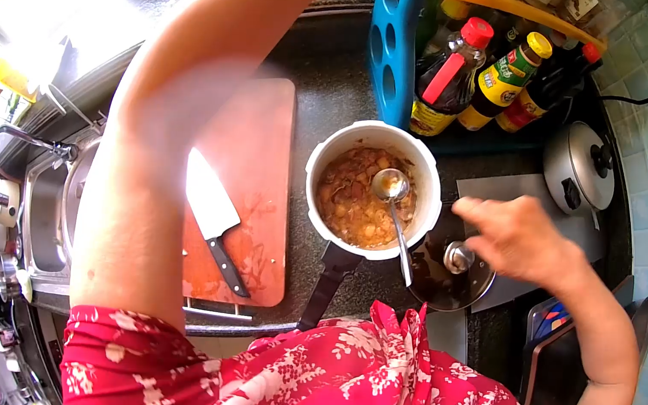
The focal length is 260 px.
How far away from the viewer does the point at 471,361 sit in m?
0.397

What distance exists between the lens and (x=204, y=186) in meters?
0.414

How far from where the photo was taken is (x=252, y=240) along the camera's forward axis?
0.408 m

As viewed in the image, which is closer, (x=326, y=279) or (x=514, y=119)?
(x=326, y=279)

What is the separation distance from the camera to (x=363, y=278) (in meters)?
0.425

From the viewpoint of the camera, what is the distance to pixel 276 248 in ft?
1.329

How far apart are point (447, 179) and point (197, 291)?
0.486 meters

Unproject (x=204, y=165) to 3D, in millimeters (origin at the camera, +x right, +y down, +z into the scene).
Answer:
(-208, -64, 423)

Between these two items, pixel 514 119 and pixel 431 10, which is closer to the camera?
pixel 431 10

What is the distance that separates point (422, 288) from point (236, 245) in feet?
1.138

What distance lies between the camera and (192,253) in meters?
0.404

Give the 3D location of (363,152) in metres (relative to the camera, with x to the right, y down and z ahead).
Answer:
(0.062, -0.080, 0.415)

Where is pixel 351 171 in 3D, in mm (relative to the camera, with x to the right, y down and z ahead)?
(43, -49, 408)

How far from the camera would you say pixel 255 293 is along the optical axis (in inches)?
15.65

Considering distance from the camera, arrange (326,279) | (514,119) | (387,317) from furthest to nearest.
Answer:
(514,119), (326,279), (387,317)

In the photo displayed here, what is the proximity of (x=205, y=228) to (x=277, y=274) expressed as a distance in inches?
5.44

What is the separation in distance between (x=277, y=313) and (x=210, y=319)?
0.434 ft

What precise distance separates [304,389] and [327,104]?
449 millimetres

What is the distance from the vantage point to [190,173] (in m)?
0.417

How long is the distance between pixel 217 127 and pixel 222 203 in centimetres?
13.7

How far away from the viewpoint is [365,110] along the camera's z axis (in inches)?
18.46

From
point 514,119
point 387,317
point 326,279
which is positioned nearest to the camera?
point 387,317
